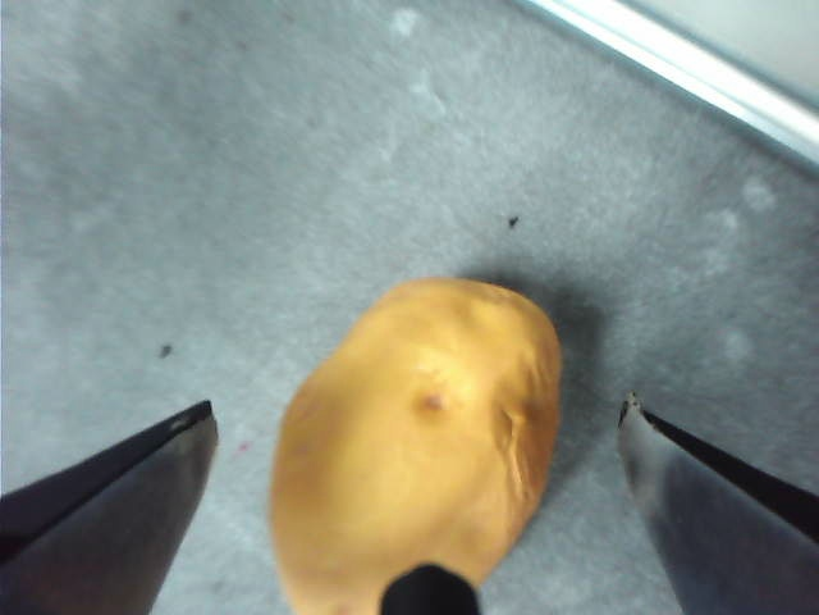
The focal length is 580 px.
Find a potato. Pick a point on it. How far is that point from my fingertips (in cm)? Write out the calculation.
Where the fingertips would meet: at (419, 417), depth ≈ 13.4 cm
Potato: at (413, 454), depth ≈ 11.7 cm
Forward = object depth - fingertip depth = 11.7 - 13.4 = -1.7 cm
Right of the fingertips ≈ -0.1 cm
Down from the fingertips ≈ 0.4 cm
Distance = √(forward² + right² + down²) = √((-1.7)² + (-0.1)² + 0.4²) = 1.7 cm
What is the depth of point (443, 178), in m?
0.19
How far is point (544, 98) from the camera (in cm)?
18.4
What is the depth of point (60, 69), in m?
0.22
